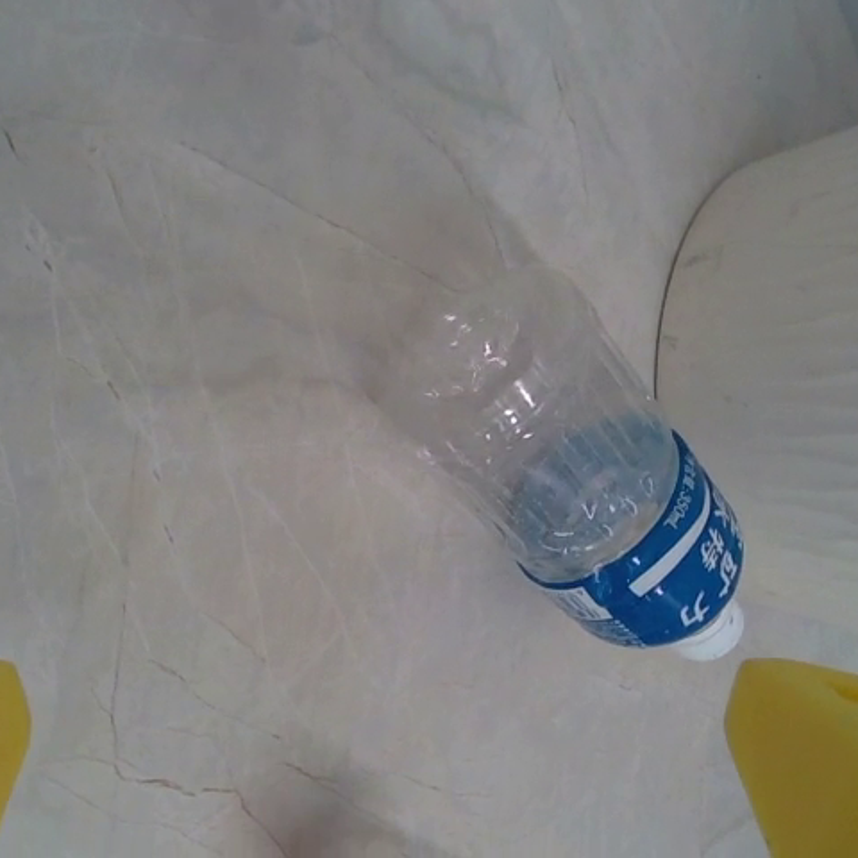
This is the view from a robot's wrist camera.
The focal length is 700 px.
For the fingertips to be even with the blue-labelled bottle @ <580, 469>, the arm must advance 11.4 cm.
